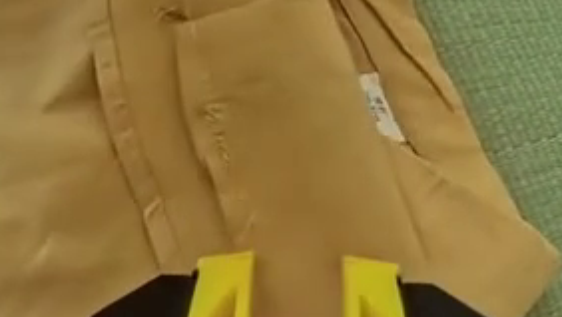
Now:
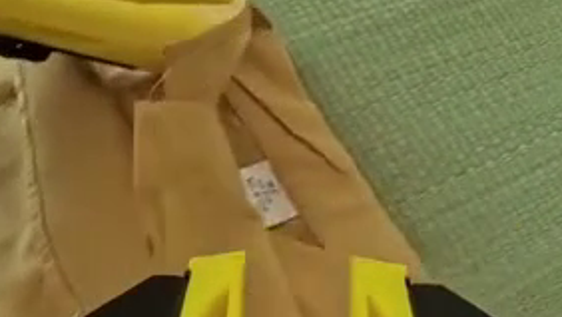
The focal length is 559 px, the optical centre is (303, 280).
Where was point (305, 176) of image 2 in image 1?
[412, 101]
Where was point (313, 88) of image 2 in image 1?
[421, 10]
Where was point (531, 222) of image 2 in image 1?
out of view
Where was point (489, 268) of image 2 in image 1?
out of view
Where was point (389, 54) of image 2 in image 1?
out of view
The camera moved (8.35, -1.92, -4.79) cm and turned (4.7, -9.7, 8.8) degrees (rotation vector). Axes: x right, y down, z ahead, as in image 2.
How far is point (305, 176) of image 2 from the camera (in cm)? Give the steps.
Same point in image 1: (412, 101)
Lens distortion: too large to triangulate
Depth ≈ 29.7 cm
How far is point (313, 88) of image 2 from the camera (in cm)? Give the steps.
Same point in image 1: (421, 10)
Lens distortion: too large to triangulate
Depth ≈ 32.6 cm
